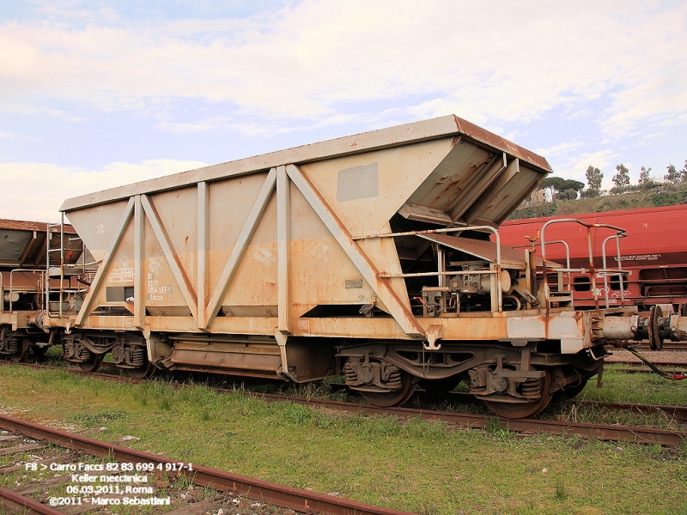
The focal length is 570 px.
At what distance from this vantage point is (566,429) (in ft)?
20.7

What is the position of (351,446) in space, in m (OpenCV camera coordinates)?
(0.09, 2.02, 6.08)

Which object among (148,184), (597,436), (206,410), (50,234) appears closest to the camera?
(597,436)

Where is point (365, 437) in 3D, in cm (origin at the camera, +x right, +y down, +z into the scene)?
(25, 202, 639)

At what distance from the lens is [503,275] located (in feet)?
22.0

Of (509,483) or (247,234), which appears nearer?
(509,483)

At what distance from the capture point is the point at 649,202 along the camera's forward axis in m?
44.0

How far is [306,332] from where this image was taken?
8.00 meters

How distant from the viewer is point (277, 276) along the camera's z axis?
27.3 feet

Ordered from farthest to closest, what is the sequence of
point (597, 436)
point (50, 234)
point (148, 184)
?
point (50, 234)
point (148, 184)
point (597, 436)

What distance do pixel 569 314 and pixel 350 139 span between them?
3.45 m

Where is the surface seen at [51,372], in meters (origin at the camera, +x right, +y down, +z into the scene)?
(-6.02, 2.36, 11.72)

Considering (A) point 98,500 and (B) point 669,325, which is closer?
(A) point 98,500

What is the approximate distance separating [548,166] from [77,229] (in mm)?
9324

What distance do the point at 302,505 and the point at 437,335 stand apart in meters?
2.91

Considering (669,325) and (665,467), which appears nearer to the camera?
(665,467)

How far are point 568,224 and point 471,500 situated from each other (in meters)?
13.2

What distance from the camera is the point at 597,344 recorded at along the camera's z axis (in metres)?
6.50

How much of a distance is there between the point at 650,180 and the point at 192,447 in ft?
199

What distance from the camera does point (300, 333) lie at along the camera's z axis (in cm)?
806

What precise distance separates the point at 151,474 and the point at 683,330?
18.8 feet

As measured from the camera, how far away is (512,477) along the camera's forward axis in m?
4.98

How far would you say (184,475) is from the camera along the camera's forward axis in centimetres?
510
